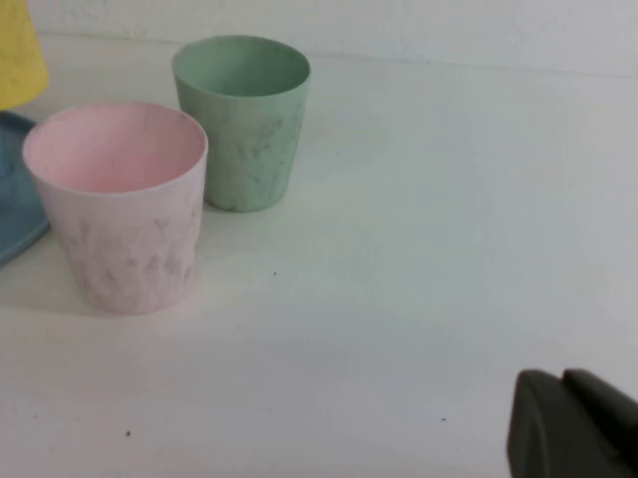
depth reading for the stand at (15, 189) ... 371 mm.
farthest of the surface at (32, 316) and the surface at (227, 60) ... The surface at (227, 60).
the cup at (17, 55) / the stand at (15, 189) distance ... 84 mm.
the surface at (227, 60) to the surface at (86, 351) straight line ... 194 mm.
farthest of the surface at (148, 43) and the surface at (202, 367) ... The surface at (148, 43).
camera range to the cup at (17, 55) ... 328 mm.
